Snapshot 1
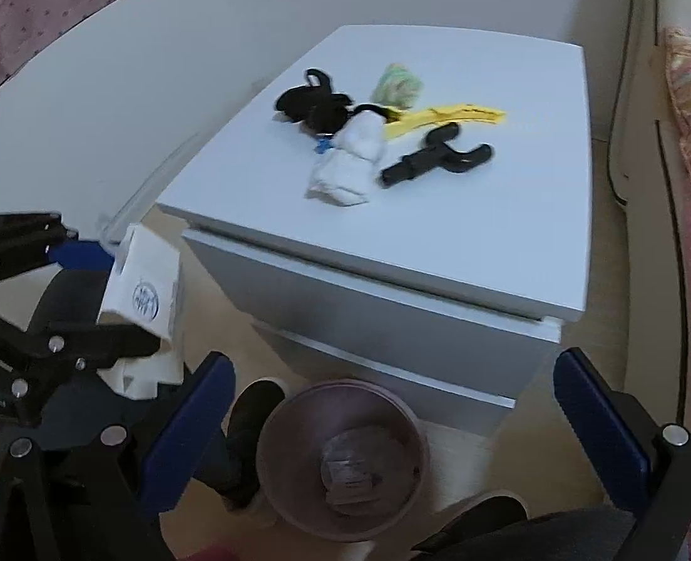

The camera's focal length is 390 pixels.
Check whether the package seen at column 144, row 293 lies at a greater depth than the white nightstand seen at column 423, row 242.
no
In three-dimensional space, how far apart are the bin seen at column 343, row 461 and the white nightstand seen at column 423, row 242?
roughly 47.0 cm
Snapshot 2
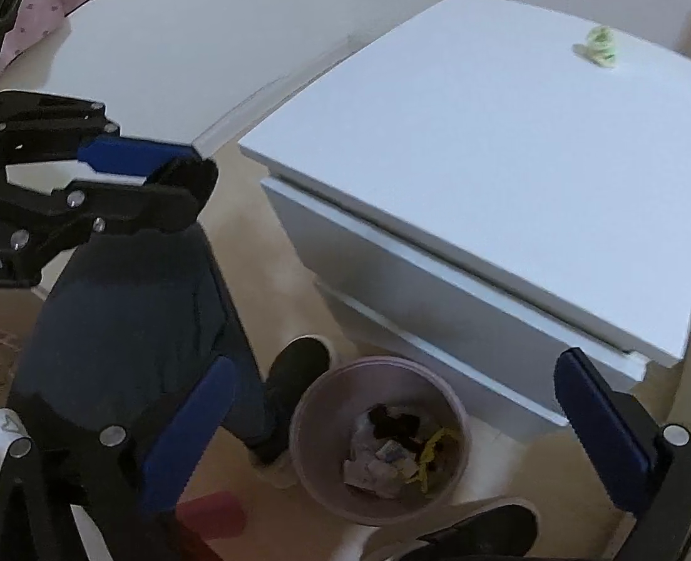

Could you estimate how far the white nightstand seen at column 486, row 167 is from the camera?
roughly 22.9 cm
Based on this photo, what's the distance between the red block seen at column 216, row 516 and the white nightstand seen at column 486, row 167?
roughly 61.9 cm
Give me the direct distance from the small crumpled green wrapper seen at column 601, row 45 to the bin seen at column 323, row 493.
roughly 56.9 cm
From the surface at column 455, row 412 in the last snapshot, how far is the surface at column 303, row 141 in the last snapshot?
roughly 33.2 cm
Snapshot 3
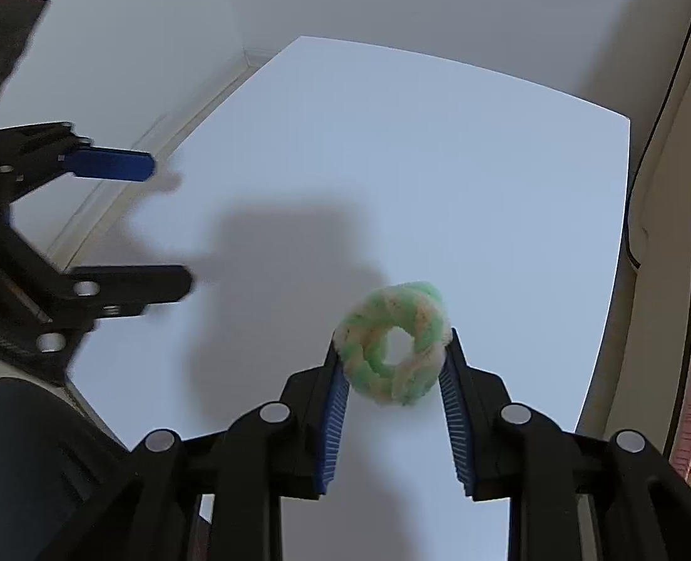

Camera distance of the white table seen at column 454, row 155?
roughly 24.7 cm
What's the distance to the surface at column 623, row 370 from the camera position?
roughly 48.8 cm
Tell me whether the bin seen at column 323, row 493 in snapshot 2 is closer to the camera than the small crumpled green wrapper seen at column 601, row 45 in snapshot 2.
no
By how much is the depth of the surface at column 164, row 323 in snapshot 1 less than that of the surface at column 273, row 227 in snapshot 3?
8.4 cm
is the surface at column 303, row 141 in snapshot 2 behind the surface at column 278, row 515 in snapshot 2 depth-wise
no
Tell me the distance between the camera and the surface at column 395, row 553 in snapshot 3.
roughly 14.8 cm
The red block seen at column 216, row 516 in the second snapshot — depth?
roughly 51.4 cm
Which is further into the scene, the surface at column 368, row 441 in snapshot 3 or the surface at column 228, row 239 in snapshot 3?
the surface at column 228, row 239 in snapshot 3
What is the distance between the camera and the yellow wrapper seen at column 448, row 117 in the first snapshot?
roughly 29.0 cm
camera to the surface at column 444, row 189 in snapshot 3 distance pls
roughly 23.5 cm
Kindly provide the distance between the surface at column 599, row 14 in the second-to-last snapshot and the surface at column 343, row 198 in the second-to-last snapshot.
roughly 93.6 cm
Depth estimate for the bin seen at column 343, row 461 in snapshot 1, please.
roughly 57.6 cm
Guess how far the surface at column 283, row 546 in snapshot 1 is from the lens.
roughly 54.2 cm
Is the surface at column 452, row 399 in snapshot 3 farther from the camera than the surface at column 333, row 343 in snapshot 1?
no
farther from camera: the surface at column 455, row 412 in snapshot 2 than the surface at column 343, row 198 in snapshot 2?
yes
